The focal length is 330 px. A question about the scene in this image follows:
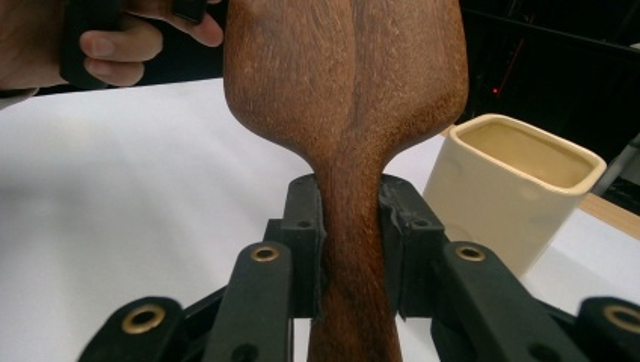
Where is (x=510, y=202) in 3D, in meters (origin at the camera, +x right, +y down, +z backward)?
(0.109, 0.013, -0.187)

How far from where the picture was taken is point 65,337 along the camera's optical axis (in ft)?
0.616

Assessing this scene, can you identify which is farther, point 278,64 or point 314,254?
point 278,64

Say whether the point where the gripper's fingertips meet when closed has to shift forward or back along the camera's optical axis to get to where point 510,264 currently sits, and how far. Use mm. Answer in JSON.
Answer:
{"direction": "forward", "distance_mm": 93}

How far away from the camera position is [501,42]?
170.0cm

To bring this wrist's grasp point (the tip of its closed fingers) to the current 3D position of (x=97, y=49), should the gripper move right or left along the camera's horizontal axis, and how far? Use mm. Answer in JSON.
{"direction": "left", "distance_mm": 124}

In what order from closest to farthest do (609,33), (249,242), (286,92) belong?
(286,92)
(249,242)
(609,33)

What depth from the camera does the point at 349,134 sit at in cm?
8.3

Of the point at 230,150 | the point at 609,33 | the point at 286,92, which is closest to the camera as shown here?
the point at 286,92

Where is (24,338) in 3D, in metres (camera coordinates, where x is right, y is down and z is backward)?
(-0.166, 0.089, -0.185)

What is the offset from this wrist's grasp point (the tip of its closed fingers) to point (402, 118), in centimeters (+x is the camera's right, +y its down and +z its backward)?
(1.3, -2.3, 2.7)

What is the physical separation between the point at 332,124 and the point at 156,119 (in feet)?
1.259

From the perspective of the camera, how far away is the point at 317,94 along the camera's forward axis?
3.40 inches

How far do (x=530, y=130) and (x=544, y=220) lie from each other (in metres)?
0.085

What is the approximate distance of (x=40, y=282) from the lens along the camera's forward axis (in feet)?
0.698

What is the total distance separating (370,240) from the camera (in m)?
0.079

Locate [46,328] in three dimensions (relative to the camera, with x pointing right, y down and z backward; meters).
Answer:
(-0.160, 0.086, -0.190)

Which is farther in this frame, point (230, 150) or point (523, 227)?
point (230, 150)

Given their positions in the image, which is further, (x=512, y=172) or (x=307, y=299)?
(x=512, y=172)

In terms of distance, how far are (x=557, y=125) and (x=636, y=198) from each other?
1.382 ft

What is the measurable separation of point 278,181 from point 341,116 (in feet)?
0.830

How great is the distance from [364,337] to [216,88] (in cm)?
49.1

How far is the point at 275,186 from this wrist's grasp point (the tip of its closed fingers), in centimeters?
22.0

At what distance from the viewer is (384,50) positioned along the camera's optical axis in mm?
86

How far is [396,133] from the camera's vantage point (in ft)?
0.278

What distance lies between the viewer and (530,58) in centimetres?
158.1

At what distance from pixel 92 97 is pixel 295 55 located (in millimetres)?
454
